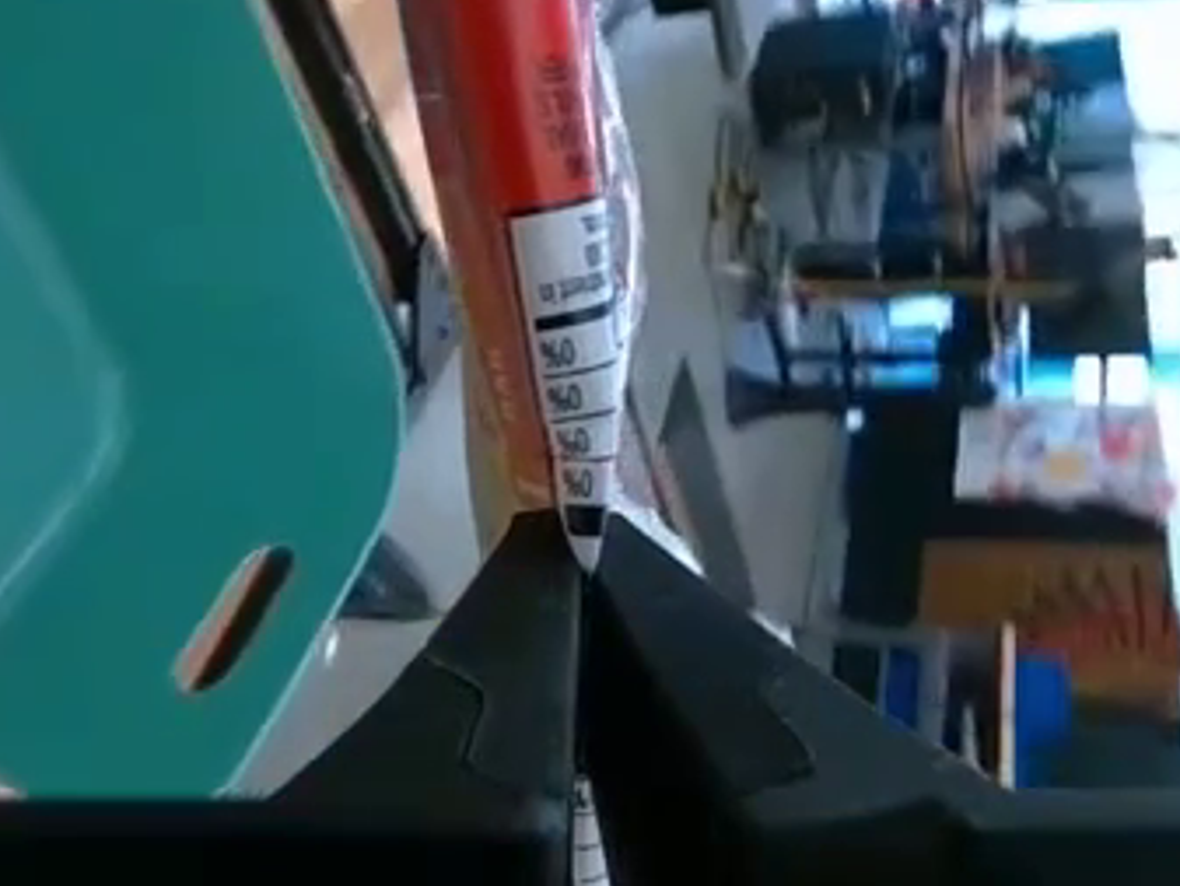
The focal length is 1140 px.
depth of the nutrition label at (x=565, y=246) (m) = 0.092
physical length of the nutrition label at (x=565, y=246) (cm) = 2.6
